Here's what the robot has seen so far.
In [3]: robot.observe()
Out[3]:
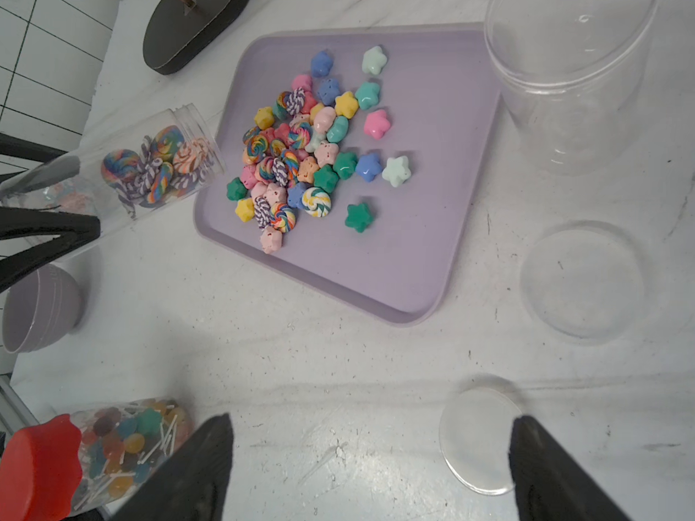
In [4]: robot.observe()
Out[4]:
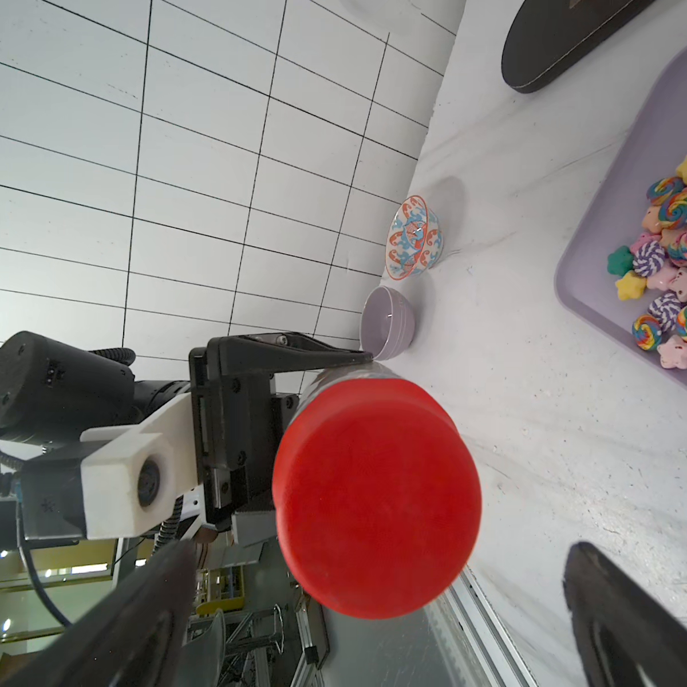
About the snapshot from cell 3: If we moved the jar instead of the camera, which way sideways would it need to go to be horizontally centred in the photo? right
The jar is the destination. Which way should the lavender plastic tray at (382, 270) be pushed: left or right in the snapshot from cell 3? left
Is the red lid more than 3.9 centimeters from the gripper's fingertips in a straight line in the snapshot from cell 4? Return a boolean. false
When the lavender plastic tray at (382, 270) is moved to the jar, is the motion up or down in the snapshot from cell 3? down
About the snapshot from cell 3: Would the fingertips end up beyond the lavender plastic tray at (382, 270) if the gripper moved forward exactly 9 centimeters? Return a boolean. false
